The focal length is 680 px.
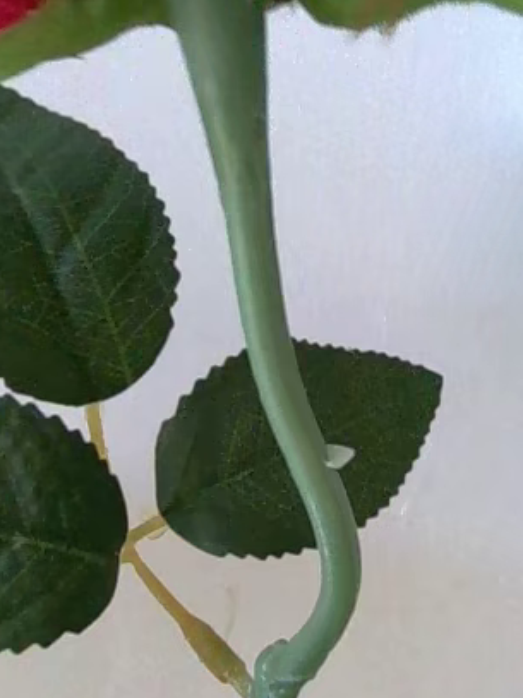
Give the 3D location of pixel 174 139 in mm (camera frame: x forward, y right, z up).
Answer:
(197, -25, 59)

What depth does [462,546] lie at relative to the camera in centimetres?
22.3

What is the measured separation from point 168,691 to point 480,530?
11.6 cm

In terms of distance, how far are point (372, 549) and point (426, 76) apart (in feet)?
0.49

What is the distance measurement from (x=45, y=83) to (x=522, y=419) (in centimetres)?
18.0

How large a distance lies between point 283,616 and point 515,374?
0.11 meters

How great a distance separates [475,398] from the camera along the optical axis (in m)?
0.22

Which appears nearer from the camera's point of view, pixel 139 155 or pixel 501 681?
pixel 139 155

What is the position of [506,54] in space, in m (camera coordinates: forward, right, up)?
(0.220, 0.078, 0.094)

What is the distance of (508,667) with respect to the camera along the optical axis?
229 mm

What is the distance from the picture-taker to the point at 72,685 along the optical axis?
0.639 ft

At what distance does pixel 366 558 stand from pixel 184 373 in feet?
0.28

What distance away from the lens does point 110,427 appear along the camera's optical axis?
195 millimetres

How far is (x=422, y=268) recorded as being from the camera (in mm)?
215

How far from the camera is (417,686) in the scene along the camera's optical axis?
0.22 m

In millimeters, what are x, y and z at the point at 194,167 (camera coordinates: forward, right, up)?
(198, -19, 52)

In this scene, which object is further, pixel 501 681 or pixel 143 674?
pixel 501 681

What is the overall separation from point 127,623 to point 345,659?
0.07 metres

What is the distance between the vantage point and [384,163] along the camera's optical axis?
21.1cm

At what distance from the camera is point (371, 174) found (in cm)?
21.0
